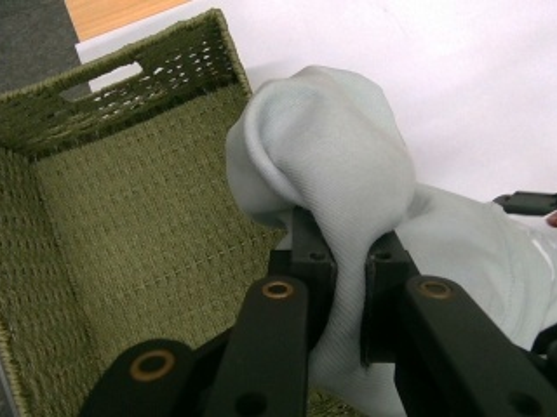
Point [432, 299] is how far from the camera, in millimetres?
69 mm
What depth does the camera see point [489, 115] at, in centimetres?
42.2 cm
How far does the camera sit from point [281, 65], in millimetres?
435 mm
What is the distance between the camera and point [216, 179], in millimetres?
421 mm
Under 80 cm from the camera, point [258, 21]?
Yes
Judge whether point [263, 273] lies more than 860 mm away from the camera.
No
